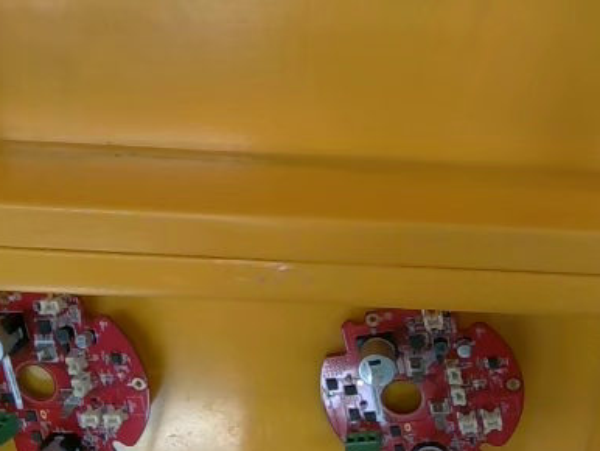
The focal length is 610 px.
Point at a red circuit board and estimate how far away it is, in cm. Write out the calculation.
Position in the image: (488, 383)
Endpoints: (322, 392), (523, 392)
Size in the image = 523 - 322 = 201 px
Actual size ≈ 9.1 cm
Distance = focal length * actual size / size in the image = 610 * 9.1 / 201 = 27.6 cm
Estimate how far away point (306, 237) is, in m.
0.197
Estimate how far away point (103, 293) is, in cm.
20.2
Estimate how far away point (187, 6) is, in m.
0.234
